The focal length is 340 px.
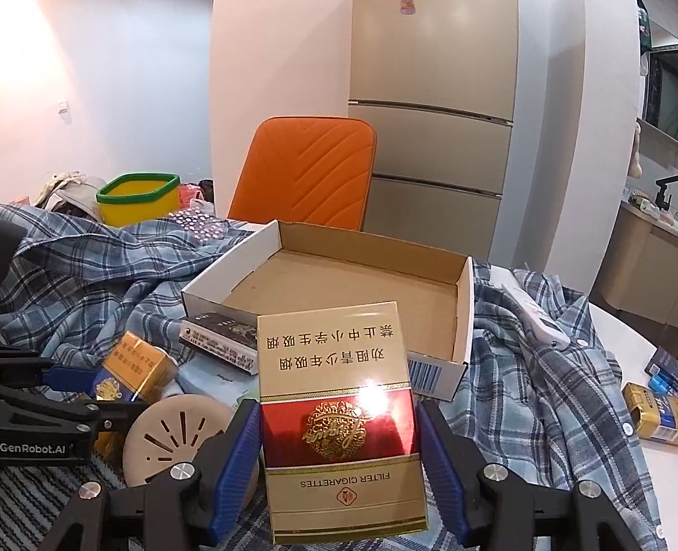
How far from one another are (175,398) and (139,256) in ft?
0.813

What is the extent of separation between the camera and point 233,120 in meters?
1.620

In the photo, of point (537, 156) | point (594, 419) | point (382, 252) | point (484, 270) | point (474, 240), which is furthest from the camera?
point (537, 156)

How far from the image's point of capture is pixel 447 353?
0.274 metres

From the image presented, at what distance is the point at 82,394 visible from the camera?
0.177 m

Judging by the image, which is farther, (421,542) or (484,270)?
(484,270)

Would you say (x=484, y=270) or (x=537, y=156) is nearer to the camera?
(x=484, y=270)

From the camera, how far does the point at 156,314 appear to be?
26.8 centimetres

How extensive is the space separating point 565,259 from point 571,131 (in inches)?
18.91

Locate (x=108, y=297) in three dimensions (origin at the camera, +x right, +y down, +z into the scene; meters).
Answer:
(-0.250, 0.016, 0.301)

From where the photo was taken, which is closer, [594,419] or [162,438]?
[162,438]

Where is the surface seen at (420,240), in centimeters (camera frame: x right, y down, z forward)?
(27.6, -12.4, 111.6)

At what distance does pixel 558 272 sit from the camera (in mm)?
1068

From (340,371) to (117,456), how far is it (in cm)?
15.9

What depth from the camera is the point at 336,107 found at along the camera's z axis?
146.4cm

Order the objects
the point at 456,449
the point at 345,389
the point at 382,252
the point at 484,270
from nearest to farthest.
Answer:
the point at 456,449
the point at 345,389
the point at 382,252
the point at 484,270

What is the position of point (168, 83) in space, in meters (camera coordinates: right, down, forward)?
(-1.570, -1.867, 2.483)

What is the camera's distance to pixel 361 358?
118mm

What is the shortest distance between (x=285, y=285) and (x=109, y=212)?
0.334m

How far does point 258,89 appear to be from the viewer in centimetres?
151.0

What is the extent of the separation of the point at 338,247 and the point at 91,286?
29.6cm

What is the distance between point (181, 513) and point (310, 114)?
1.689 metres

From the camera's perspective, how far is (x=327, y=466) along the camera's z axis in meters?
0.101
